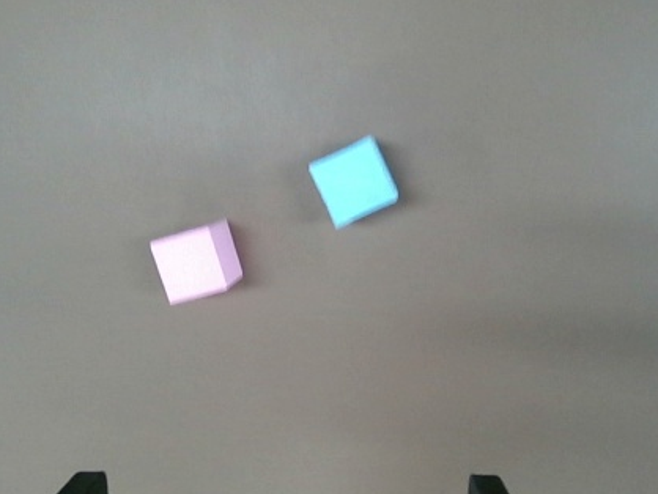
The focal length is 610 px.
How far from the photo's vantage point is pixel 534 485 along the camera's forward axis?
2.052 feet

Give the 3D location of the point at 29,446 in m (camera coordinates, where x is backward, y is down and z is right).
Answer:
(-0.696, 0.233, -0.351)

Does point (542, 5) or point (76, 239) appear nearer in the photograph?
point (542, 5)

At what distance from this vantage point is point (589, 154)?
57.1cm

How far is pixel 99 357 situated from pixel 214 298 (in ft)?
0.502

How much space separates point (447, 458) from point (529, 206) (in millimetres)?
274

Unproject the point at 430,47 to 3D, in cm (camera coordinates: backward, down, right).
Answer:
(-57.5, -18.4, 9.4)

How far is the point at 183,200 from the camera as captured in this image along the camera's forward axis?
2.059ft

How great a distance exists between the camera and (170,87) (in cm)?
61.2

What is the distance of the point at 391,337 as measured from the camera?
2.039 feet

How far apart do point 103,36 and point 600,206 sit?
511 mm

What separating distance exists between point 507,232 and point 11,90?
52.3 cm

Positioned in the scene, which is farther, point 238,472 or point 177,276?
point 238,472

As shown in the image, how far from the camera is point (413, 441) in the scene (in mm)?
635

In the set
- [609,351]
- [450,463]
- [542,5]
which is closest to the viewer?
[542,5]

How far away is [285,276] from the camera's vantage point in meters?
0.626

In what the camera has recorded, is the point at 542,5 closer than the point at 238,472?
Yes

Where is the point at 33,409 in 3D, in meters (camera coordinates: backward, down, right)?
(-0.688, 0.188, -0.340)

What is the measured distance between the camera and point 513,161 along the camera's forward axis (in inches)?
22.84

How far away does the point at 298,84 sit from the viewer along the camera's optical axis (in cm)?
59.5

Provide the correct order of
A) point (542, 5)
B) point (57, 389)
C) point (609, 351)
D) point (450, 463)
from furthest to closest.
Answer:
1. point (57, 389)
2. point (450, 463)
3. point (609, 351)
4. point (542, 5)

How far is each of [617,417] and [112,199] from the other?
563mm

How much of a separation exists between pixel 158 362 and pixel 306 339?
16.7cm
